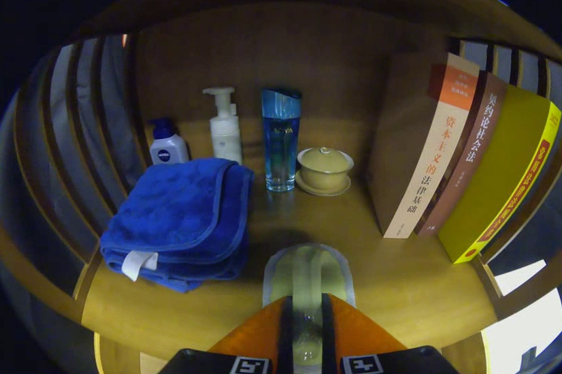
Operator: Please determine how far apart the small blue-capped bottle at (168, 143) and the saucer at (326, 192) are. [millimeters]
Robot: 270 millimeters
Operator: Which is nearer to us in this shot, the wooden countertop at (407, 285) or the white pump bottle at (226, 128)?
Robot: The wooden countertop
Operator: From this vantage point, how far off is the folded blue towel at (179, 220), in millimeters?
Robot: 201 millimeters
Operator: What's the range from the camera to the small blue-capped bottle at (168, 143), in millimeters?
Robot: 286 millimeters
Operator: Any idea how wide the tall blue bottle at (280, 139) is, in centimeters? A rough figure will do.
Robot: 5 centimeters
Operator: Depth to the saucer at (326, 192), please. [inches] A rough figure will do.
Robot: 13 inches
